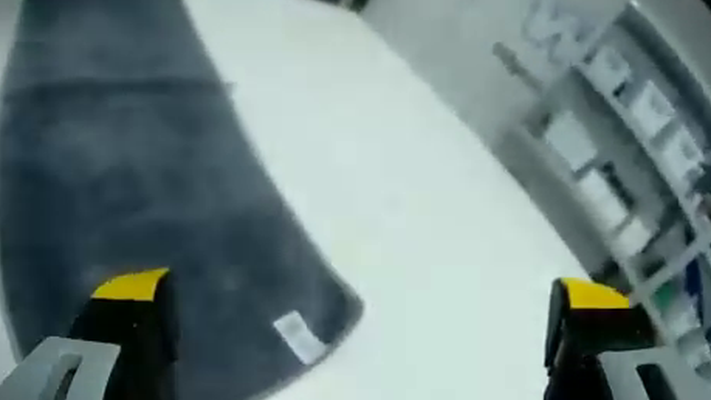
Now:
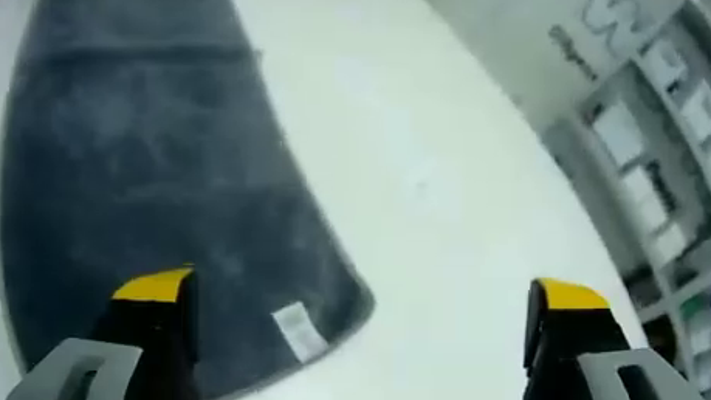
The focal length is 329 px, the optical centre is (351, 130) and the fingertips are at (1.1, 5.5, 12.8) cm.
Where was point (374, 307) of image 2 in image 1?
[363, 310]
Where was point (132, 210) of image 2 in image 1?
[128, 234]
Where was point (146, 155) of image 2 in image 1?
[136, 182]
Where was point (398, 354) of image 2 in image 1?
[390, 352]
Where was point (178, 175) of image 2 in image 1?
[169, 200]
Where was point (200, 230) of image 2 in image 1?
[194, 250]
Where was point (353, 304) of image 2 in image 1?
[343, 309]
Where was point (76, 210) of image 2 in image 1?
[74, 235]
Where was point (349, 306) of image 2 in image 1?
[339, 311]
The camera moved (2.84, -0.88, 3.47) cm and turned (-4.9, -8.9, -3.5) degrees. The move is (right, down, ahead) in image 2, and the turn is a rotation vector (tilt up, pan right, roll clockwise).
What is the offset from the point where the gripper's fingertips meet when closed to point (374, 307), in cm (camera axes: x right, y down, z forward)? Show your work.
Same point in image 1: (363, 310)
Lens distortion: too large to triangulate
Depth by eye ≈ 30.4 cm
Right of the camera ≈ 2.5 cm
Down from the camera ≈ 18.3 cm
Offset = (right, down, depth) - fingertips = (2.5, 18.3, 30.4) - (1.1, 5.5, 12.8) = (1.4, 12.8, 17.6) cm
If I closed now, would that point be between the fingertips? no
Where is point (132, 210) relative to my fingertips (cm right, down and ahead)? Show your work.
Same point in image 1: (128, 234)
Lens distortion: large, but it mostly cancels out here
With the camera's turn undone = (128, 234) rotated by (4.9, 8.9, 3.5) degrees = (195, 186)
Parallax in x = 195 - 132 = 63 px
Pixels from centre = 195 - 351 = -156 px
Depth = (focal length * move right - pixels from centre * move ahead) / parallax = (329 * 2.84 - (-156) * 3.47) / 63 = (934.36 - (-541.32)) / 63 = 1475.68 / 63 = 23.4 cm
Right of the camera ≈ -19.0 cm
Down from the camera ≈ 7.0 cm
Offset = (right, down, depth) - fingertips = (-19.0, 7.0, 23.4) - (1.1, 5.5, 12.8) = (-20.1, 1.5, 10.6) cm
If I closed now, would that point be between the fingertips? no
